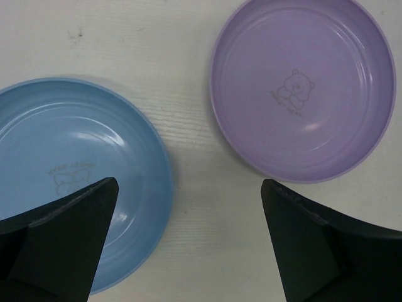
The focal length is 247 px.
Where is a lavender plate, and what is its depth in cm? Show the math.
Pixel: (301, 87)
Edge pixels: (210, 91), (395, 91)
Apparent size = 395 - 210 = 185 px
True size ~ 19.7 cm
Depth = focal length * true size / apparent size = 247 * 19.7 / 185 = 26.3 cm
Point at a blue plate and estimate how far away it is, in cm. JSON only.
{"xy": [69, 170], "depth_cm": 23.5}
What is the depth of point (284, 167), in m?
0.260
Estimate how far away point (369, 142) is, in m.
0.263
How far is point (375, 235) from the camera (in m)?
0.062
